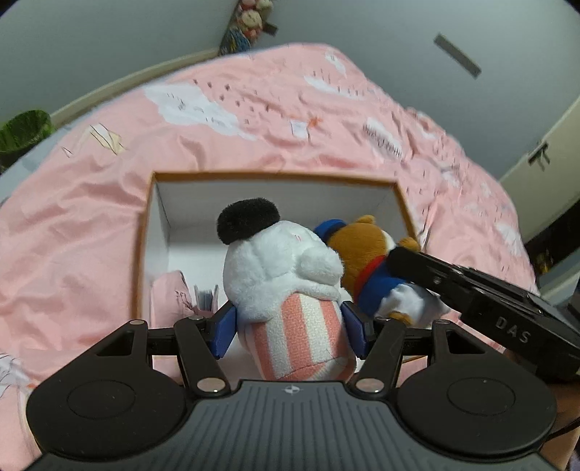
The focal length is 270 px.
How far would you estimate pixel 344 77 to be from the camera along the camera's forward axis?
3.339ft

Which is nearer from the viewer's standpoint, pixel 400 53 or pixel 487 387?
pixel 487 387

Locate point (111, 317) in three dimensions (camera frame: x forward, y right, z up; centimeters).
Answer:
(21.4, -17.4, -7.3)

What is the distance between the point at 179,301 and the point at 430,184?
68.0 cm

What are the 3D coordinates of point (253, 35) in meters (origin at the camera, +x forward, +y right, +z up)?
(1.698, -0.304, 1.661)

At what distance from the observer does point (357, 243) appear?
0.679ft

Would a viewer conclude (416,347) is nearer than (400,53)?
Yes

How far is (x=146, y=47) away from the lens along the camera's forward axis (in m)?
1.146

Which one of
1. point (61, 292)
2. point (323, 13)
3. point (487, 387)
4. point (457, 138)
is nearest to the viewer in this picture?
point (487, 387)

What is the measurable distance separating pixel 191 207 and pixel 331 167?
311 mm

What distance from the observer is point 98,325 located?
0.204 m

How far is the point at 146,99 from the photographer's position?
37.5cm

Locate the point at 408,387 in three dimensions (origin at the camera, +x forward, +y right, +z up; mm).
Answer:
(57, 30, -37)

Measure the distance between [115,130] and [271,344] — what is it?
37.3 centimetres

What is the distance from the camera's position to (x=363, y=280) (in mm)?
192

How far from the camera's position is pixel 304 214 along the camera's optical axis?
0.379 meters

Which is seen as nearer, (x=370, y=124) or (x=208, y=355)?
(x=208, y=355)

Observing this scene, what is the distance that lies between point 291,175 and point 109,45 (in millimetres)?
1472

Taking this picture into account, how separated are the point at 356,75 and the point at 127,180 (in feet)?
4.023

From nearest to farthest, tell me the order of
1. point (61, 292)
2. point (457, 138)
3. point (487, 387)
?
1. point (487, 387)
2. point (61, 292)
3. point (457, 138)

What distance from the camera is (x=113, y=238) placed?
0.254 metres

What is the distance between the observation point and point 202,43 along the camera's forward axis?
1.591 m

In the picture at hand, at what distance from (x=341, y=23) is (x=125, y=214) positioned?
2140mm
